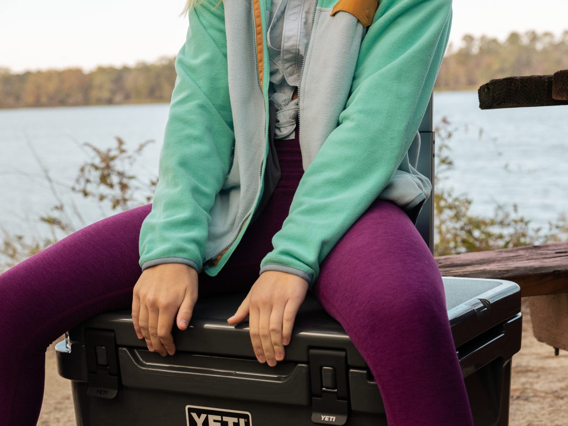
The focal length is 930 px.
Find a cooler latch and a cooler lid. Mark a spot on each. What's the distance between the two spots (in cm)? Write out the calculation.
Cooler latch: pixel (102, 363), depth ≈ 164.4 cm
Cooler lid: pixel (315, 321), depth ≈ 150.2 cm
Gap across the image ≈ 38.1 cm
Depth gap = 164.4 - 150.2 = 14.2 cm
Distance = sqrt(gap across the image^2 + depth gap^2) = sqrt(38.1^2 + 14.2^2) = 40.7 cm
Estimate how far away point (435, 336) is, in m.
1.342
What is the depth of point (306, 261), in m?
1.464
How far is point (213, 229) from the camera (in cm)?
170.3
